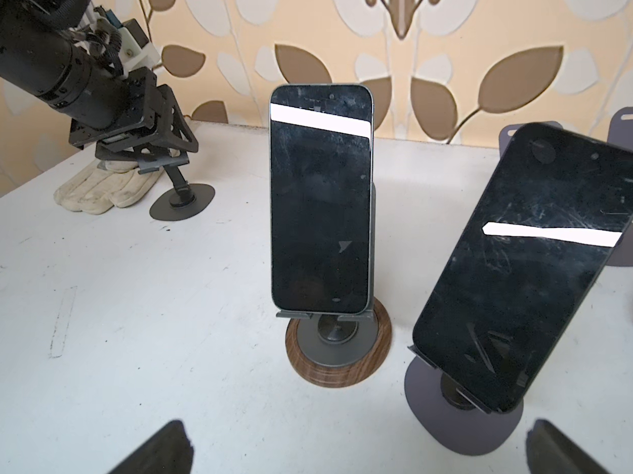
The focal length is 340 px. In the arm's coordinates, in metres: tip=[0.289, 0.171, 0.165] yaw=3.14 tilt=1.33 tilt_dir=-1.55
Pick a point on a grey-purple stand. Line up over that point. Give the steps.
Grey-purple stand: at (454, 424)
Going straight down, the gripper lands: below the picture
Offset right in the picture ≈ 0.056 m
Offset up in the picture ≈ 0.070 m
Picture right, in the arm's axes = (cos(yaw), sin(yaw)) = (cos(3.14), sin(3.14)) = (-1.000, 0.002)
Picture up, in the arm's axes = (-sin(yaw), cos(yaw)) = (-0.002, -1.000)
Move = offset right × picture right + offset up × picture up = 0.056 × (-1.000, 0.002) + 0.070 × (-0.002, -1.000) = (-0.056, -0.070) m
New position = tip + move = (0.289, 0.171) + (-0.056, -0.070) = (0.233, 0.101) m
Length of the move = √((-0.056)² + (-0.070)²) = 0.090 m
Lined up before moving (within 0.02 m)? 0.090 ≥ 0.02, so no
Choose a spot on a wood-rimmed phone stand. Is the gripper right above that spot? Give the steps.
Wood-rimmed phone stand: at (337, 356)
Going straight down, the gripper lands: below the picture
Offset right in the picture ≈ -0.028 m
Offset up in the picture ≈ 0.120 m
Picture right, in the arm's axes = (cos(yaw), sin(yaw)) = (cos(3.14), sin(3.14)) = (-1.000, 0.002)
Picture up, in the arm's axes = (-sin(yaw), cos(yaw)) = (-0.002, -1.000)
Move = offset right × picture right + offset up × picture up = -0.028 × (-1.000, 0.002) + 0.120 × (-0.002, -1.000) = (0.028, -0.120) m
New position = tip + move = (0.289, 0.171) + (0.028, -0.120) = (0.317, 0.051) m
Length of the move = √(0.028² + (-0.120)²) = 0.123 m
Lined up (within 0.02 m)? 0.123 ≥ 0.02, so no
